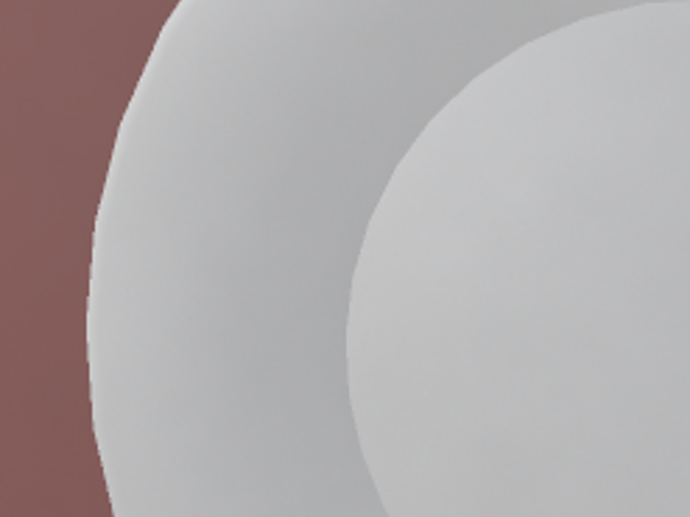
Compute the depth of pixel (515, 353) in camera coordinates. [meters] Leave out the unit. 0.257
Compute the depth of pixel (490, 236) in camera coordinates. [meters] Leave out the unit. 0.256
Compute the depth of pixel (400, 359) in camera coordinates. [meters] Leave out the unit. 0.266
